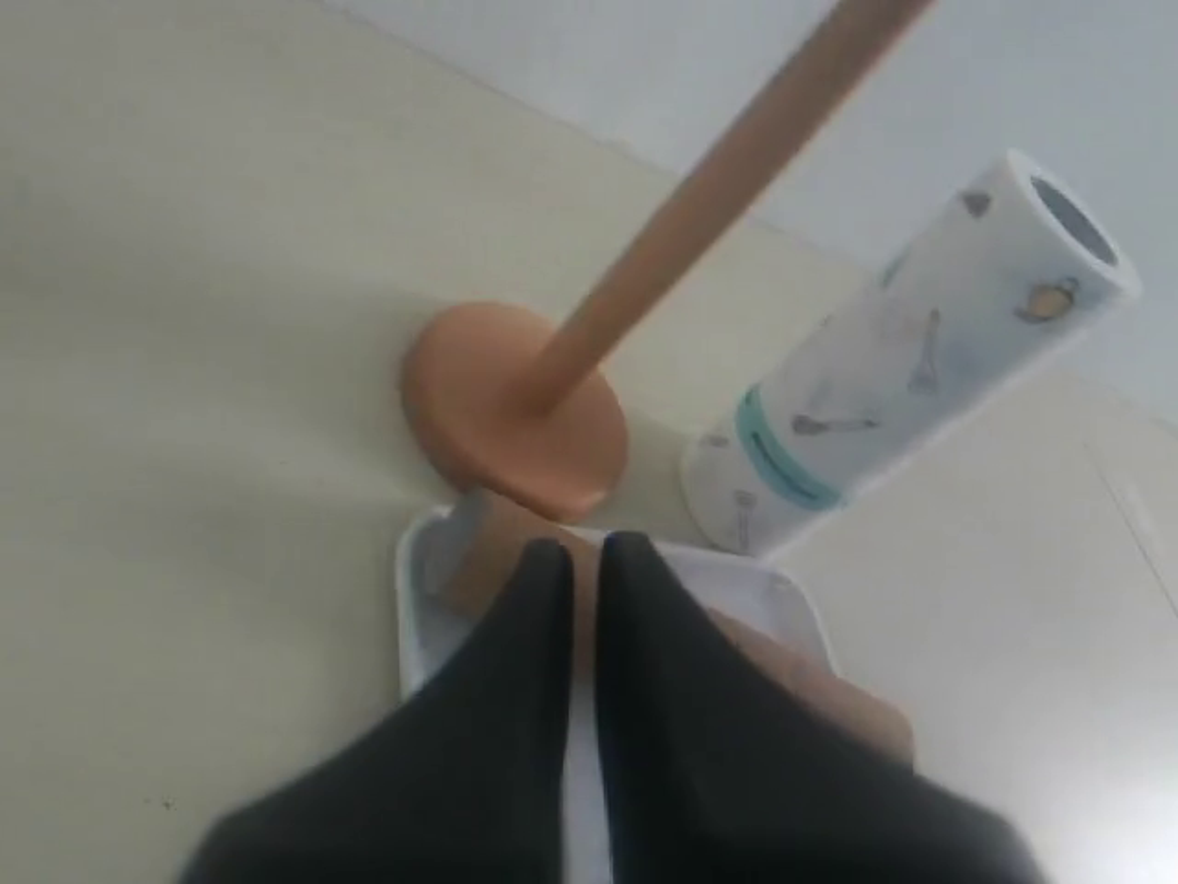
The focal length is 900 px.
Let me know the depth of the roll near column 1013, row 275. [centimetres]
38.1
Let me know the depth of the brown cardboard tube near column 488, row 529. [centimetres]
35.4
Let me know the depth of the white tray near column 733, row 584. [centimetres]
49.8
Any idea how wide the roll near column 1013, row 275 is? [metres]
0.076
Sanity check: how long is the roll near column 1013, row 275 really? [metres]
0.246
